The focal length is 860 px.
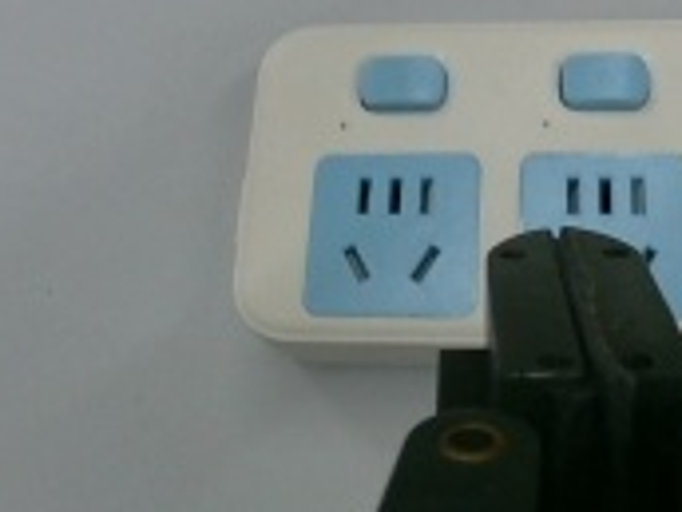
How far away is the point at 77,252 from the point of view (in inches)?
8.72

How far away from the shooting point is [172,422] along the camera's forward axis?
203mm

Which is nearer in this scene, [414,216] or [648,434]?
[648,434]

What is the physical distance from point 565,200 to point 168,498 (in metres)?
0.108

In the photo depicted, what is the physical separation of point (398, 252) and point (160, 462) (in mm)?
75

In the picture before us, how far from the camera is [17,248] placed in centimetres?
22.6

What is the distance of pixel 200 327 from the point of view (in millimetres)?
209

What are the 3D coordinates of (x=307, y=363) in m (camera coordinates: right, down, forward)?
(-0.007, 0.024, 0.201)

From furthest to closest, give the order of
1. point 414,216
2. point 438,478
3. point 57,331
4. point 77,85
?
point 77,85 > point 57,331 > point 414,216 > point 438,478

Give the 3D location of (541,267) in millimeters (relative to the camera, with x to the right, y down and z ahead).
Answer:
(21, 1, 88)

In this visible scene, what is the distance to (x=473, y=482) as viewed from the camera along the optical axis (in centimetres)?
6.2

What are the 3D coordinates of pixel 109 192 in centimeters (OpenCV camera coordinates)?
(-5.6, -1.6, 22.5)

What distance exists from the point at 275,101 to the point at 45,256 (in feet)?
0.244

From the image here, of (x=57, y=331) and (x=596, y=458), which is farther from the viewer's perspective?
(x=57, y=331)

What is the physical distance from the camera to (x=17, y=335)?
218 millimetres

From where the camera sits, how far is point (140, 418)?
20.5cm

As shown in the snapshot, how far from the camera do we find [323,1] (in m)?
0.230

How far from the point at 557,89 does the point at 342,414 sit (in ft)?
0.280

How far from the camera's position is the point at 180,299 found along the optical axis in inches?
8.35

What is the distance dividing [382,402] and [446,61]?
0.250ft

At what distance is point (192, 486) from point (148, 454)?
0.042ft

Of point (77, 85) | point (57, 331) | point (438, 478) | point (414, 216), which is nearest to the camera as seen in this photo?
point (438, 478)

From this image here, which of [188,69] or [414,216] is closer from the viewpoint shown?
[414,216]
